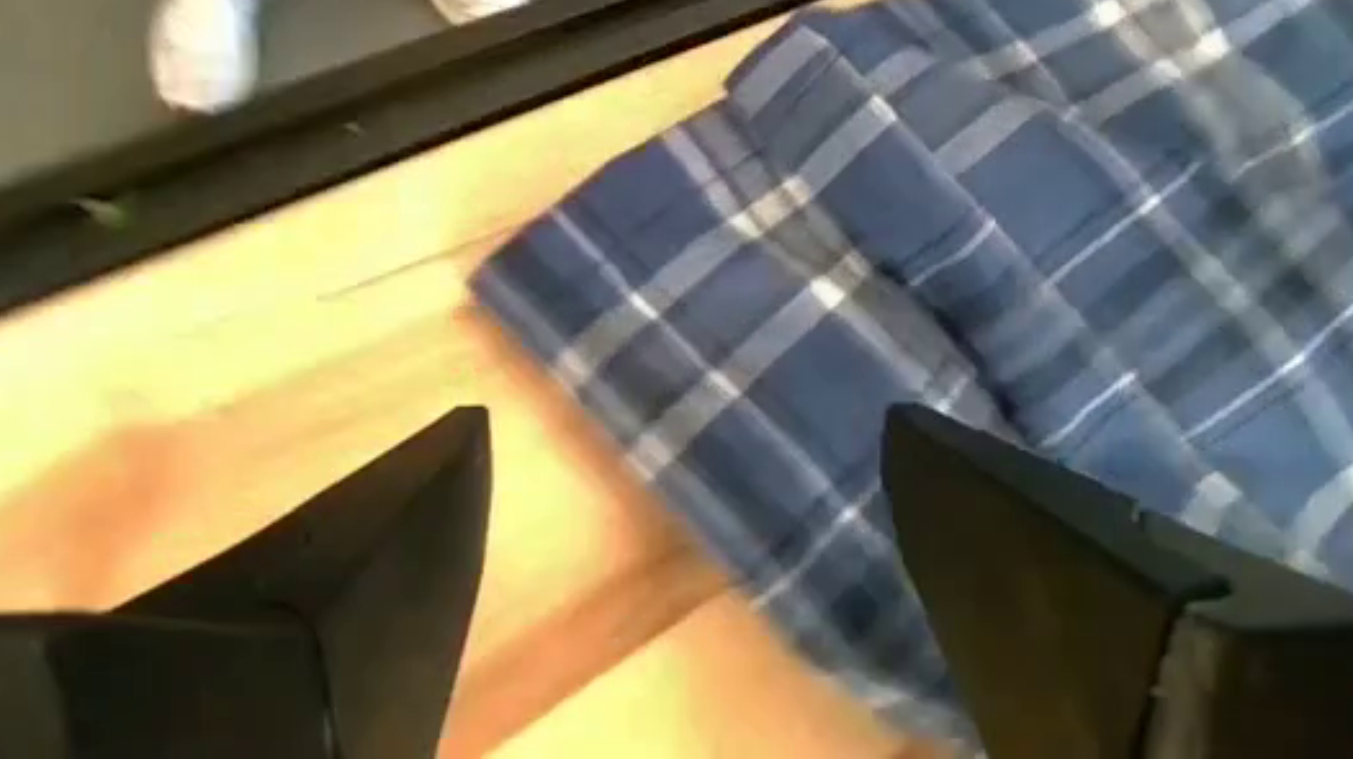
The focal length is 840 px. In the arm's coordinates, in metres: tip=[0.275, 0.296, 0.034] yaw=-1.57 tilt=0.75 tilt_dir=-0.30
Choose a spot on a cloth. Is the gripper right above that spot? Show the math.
Cloth: at (1035, 209)
Where the gripper would land: (621, 480)
Error right in the image: about 0.075 m
Error up in the image: about 0.050 m
Image right, in the arm's axes = (cos(yaw), sin(yaw)) = (cos(-1.57), sin(-1.57)) = (0.001, -1.000)
Image up, in the arm's axes = (-sin(yaw), cos(yaw)) = (1.000, 0.001)
Move = error right * image right + error up * image up = 0.075 * (0.001, -1.000) + 0.050 * (1.000, 0.001) = (0.050, -0.075) m
Goal = tip + move = (0.275, 0.296) + (0.050, -0.075) = (0.325, 0.221) m
Distance to move = sqrt(0.050^2 + (-0.075)^2) = 0.090 m
Lined up (within 0.02 m)? 0.090 >= 0.02, so no
